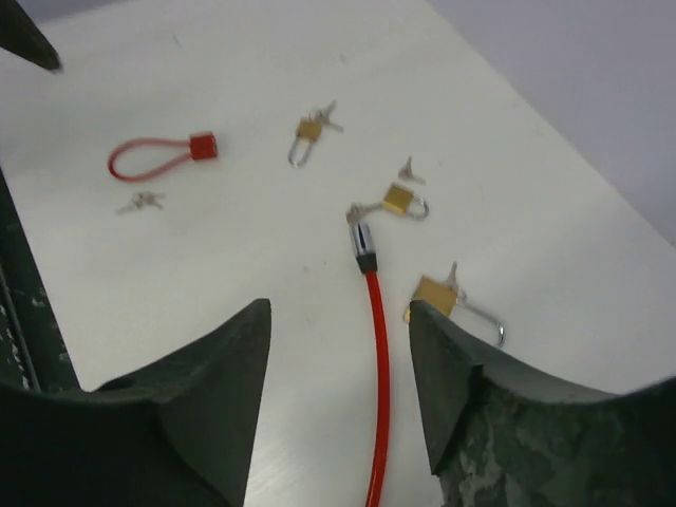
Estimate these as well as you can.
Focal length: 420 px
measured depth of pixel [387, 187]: 21 in
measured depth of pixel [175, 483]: 3 in
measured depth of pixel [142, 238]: 20 in
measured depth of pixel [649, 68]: 18 in
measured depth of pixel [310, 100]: 24 in
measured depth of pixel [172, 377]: 3 in
